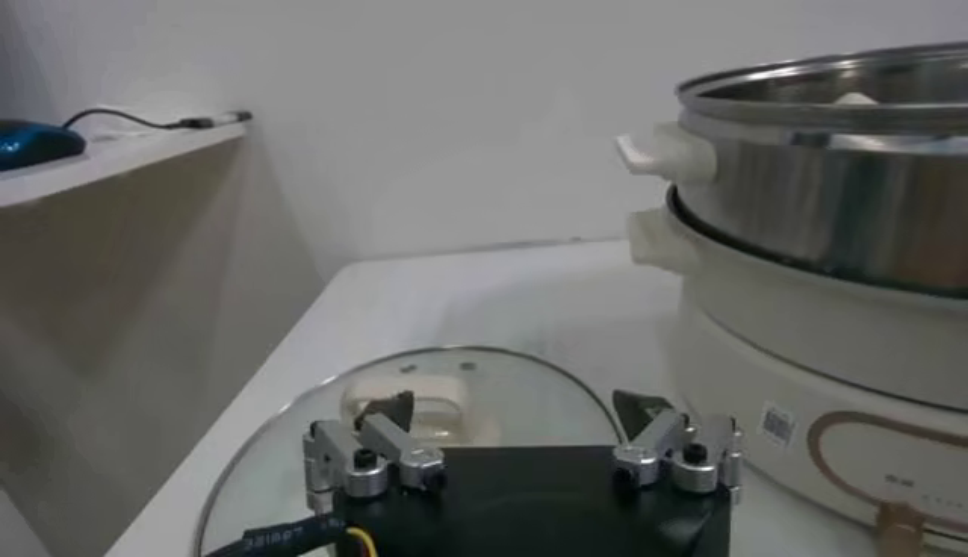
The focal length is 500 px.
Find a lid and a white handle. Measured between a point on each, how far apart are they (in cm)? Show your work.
Lid: pixel (495, 397), depth ≈ 39.2 cm
White handle: pixel (681, 159), depth ≈ 26.5 cm
Offset across the image ≈ 18.4 cm
Depth offset = 39.2 − 26.5 = 12.7 cm
Total distance = √(offset across the image² + depth offset²) = √(18.4² + 12.7²) = 22.4 cm
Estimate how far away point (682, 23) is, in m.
0.56
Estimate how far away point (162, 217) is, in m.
0.70
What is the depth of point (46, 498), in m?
0.96
